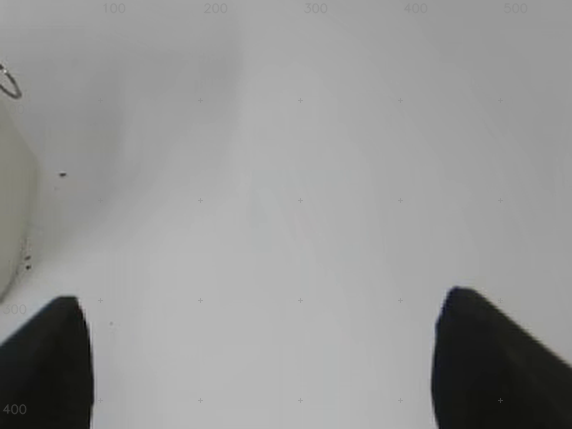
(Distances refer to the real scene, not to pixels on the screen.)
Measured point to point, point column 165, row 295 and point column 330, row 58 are 20.9 cm apart.
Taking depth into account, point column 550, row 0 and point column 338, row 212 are 24.1 cm apart.
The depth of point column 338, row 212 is 41.5 cm.
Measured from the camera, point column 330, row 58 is 49.0 cm away.
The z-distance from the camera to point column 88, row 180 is 43.9 cm.
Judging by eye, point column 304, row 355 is 36.5 cm from the camera.
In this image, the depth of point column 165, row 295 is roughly 39.0 cm.
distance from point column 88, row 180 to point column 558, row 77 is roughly 31.3 cm
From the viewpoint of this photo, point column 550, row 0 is 51.2 cm away.
